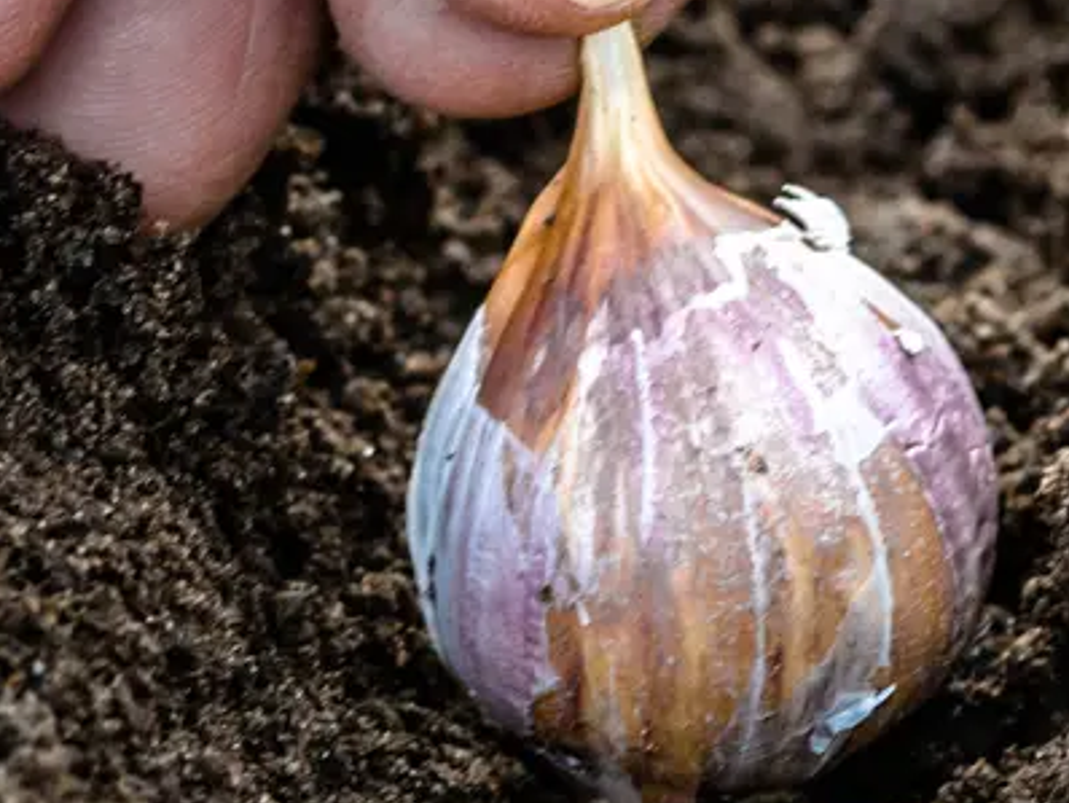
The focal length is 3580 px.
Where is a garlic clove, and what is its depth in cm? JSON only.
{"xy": [694, 479], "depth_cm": 16.9}
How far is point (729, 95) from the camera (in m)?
0.224
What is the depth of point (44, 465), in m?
0.173
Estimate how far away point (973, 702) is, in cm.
18.0
